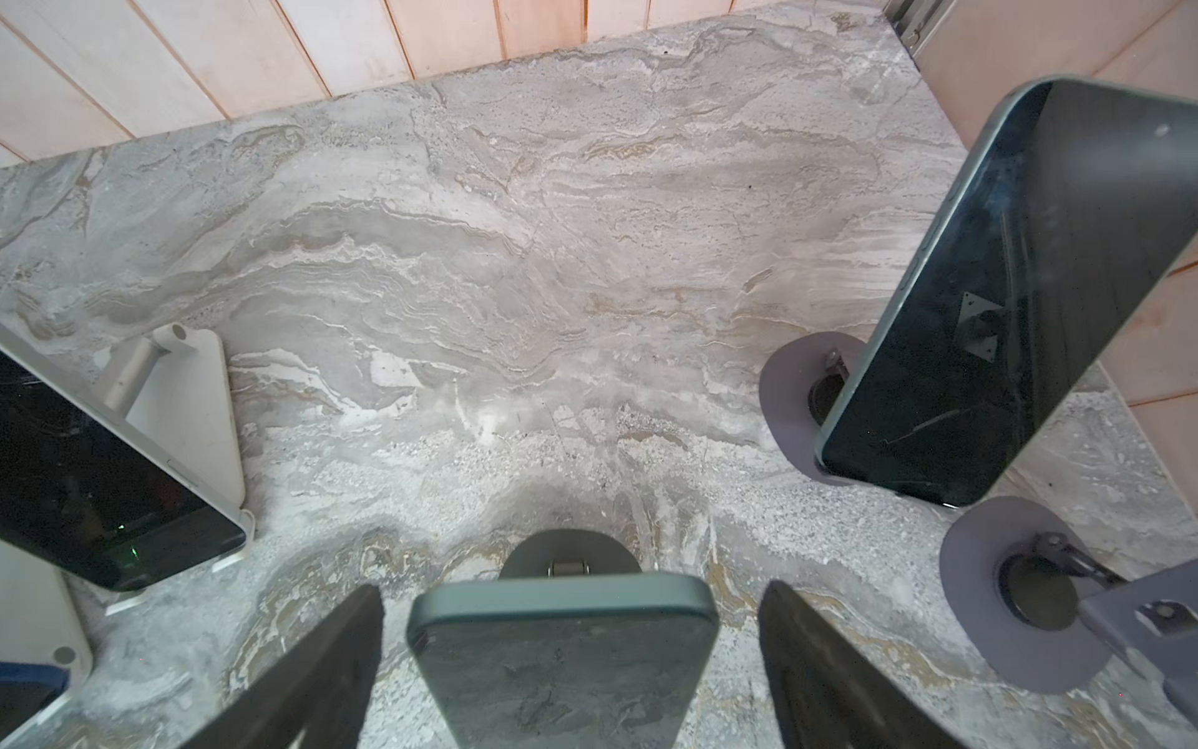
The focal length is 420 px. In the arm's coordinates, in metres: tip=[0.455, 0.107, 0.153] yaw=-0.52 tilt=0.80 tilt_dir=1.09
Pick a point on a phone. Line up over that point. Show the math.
Phone: at (555, 661)
Going straight down, the gripper lands at: (564, 604)
Offset right in the image ≈ -0.002 m
Offset up in the image ≈ -0.012 m
Image right, in the arm's axes = (cos(yaw), sin(yaw)) = (cos(-0.52), sin(-0.52)) = (0.868, -0.497)
Image up, in the arm's axes = (-sin(yaw), cos(yaw)) = (0.497, 0.868)
Move = offset right × image right + offset up × image up = -0.002 × (0.868, -0.497) + (-0.012) × (0.497, 0.868) = (-0.008, -0.009) m
New position = tip + move = (0.455, 0.107) + (-0.008, -0.009) = (0.447, 0.098) m
Length of the move = √((-0.008)² + (-0.009)²) = 0.012 m
Lined up before the move (within 0.02 m)? 0.012 < 0.02, so yes
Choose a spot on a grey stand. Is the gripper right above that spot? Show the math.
Grey stand: at (808, 367)
Going straight down, the gripper lands at: (564, 604)
Offset right in the image ≈ 0.141 m
Offset up in the image ≈ 0.097 m
Image right, in the arm's axes = (cos(yaw), sin(yaw)) = (cos(-0.52), sin(-0.52)) = (0.868, -0.497)
Image up, in the arm's axes = (-sin(yaw), cos(yaw)) = (0.497, 0.868)
Move = offset right × image right + offset up × image up = 0.141 × (0.868, -0.497) + 0.097 × (0.497, 0.868) = (0.171, 0.014) m
New position = tip + move = (0.455, 0.107) + (0.171, 0.014) = (0.626, 0.121) m
Length of the move = √(0.171² + 0.014²) = 0.172 m
Lined up (within 0.02 m)? 0.172 ≥ 0.02, so no
